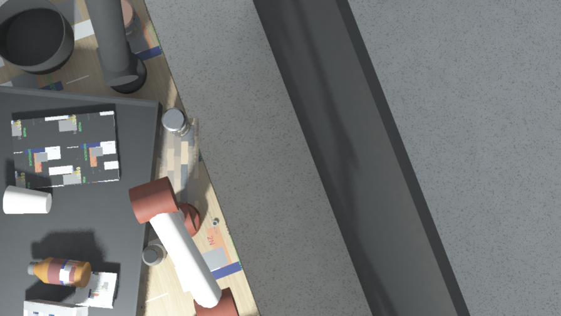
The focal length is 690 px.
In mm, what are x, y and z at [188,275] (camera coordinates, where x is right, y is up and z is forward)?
(-170, -217, 1274)

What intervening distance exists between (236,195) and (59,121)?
805mm

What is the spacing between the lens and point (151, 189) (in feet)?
4.03

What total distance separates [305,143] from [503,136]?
68.6 centimetres

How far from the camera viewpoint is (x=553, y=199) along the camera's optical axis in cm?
236.0

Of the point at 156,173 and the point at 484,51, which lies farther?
the point at 484,51

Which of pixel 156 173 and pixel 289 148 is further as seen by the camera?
pixel 289 148

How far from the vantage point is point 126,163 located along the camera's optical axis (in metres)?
1.65

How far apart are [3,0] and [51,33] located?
0.80m

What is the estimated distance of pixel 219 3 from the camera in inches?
93.06

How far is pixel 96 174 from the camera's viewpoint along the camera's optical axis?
1.63 metres

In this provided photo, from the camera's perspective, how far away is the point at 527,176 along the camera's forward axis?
2362 millimetres

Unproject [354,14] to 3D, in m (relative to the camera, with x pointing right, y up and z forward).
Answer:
(0.257, 0.495, 2.381)

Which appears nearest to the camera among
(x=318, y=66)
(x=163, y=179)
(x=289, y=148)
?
(x=163, y=179)

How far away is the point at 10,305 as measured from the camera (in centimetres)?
161.4

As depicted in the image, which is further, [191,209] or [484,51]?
[484,51]

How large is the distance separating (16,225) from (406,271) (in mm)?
911

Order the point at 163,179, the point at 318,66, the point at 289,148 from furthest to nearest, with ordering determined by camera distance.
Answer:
the point at 289,148 → the point at 318,66 → the point at 163,179

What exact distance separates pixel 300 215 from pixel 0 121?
3.401 feet

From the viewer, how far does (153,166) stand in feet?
5.26

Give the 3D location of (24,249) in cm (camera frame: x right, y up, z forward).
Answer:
(-60.4, -21.7, 162.5)

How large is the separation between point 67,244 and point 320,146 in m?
0.78

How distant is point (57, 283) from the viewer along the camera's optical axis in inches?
61.35
